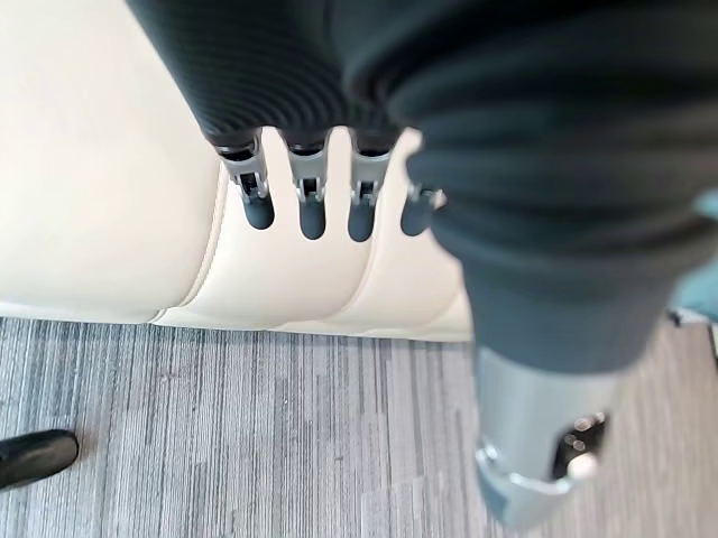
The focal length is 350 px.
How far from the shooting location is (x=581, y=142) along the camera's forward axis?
0.046m

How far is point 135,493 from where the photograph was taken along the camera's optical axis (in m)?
0.604

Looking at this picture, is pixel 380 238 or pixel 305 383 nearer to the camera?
pixel 380 238

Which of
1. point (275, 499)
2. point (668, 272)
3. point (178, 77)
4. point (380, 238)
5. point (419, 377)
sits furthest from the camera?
point (419, 377)

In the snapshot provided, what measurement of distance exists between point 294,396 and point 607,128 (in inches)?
31.20

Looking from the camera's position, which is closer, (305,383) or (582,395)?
(582,395)

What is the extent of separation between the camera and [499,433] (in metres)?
0.074

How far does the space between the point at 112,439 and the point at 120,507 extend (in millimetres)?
112

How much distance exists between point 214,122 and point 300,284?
423mm

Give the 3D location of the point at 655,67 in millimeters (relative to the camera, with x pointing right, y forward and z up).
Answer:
(35, 42, 27)

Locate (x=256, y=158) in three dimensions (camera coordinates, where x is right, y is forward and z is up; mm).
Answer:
(-41, 131, 49)

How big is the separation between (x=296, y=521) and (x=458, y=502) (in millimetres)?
476

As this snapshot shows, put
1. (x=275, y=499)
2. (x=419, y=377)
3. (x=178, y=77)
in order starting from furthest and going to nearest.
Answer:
(x=419, y=377), (x=275, y=499), (x=178, y=77)

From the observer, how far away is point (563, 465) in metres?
0.068

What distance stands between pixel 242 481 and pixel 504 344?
77.2 centimetres

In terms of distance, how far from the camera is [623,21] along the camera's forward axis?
40mm

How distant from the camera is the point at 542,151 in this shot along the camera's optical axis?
48 millimetres

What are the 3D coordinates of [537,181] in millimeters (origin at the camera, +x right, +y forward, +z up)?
(24, 49, 15)

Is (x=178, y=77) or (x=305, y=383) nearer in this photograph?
(x=178, y=77)

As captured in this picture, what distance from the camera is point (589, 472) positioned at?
6.9 cm

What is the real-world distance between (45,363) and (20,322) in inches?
3.02

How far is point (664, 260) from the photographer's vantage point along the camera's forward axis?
49 millimetres

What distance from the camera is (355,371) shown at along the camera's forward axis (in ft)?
2.823
